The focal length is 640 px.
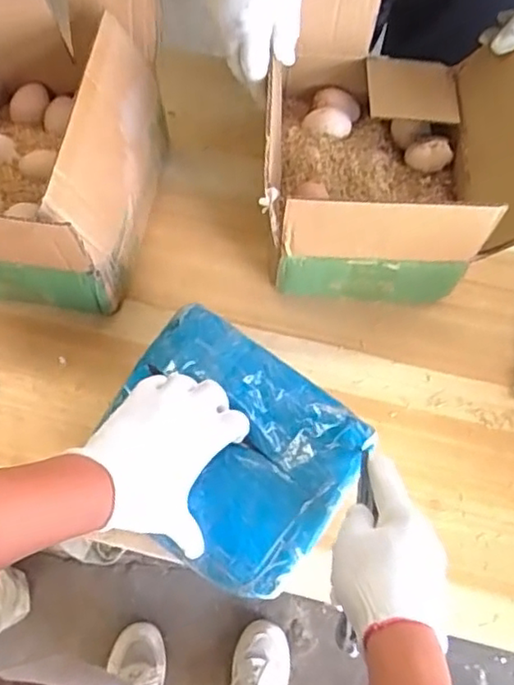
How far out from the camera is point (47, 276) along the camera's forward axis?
609mm

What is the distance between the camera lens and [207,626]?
3.957 feet

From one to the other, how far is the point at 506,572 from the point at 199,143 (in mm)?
570

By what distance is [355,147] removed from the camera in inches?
27.85

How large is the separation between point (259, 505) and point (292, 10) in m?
0.425

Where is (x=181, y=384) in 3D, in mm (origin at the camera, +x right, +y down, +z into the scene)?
(-62, 35, 521)

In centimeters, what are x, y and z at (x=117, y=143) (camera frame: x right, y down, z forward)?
(-13.4, -19.1, 62.4)

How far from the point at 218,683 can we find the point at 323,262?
0.859 m

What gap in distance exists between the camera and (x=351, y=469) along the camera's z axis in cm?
54.8

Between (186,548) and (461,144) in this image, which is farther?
(461,144)

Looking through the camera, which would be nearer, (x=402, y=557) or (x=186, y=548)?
(x=402, y=557)

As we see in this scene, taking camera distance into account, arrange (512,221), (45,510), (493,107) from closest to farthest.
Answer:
(45,510) → (512,221) → (493,107)

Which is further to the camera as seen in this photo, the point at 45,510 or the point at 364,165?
the point at 364,165

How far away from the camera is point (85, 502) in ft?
1.346

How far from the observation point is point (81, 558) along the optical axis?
1221mm

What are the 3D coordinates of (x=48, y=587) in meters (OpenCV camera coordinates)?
(-0.408, 0.481, 1.226)

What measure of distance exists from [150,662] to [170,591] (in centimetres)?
13.8

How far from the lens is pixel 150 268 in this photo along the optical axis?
70.6 cm

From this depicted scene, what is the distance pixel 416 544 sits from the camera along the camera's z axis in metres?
0.429

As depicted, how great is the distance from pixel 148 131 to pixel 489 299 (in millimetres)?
402

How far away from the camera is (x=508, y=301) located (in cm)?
70.6

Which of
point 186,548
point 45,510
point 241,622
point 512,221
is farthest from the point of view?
point 241,622

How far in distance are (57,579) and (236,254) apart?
33.81 inches
